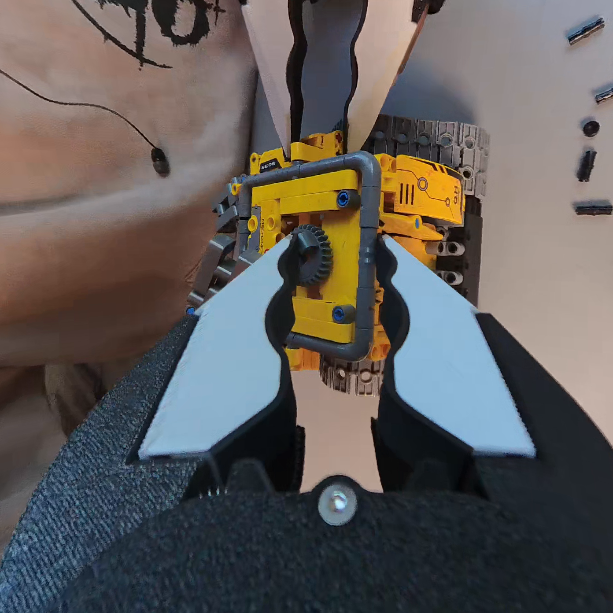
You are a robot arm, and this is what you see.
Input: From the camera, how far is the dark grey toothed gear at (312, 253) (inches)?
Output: 6.1 in.
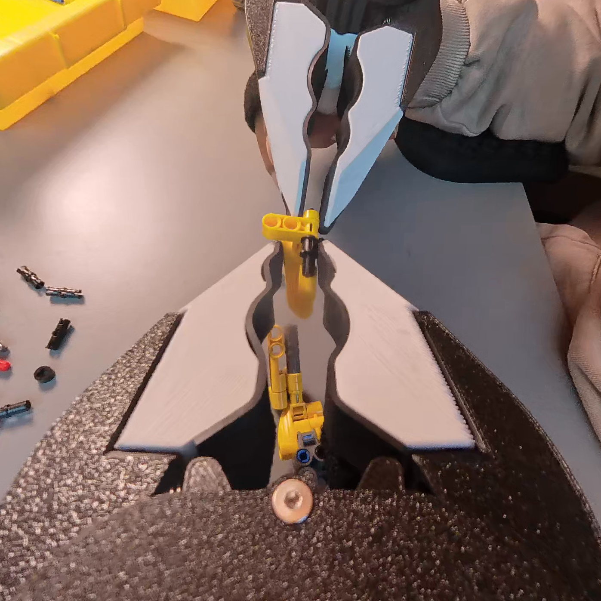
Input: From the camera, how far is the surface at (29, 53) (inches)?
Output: 8.5 in.
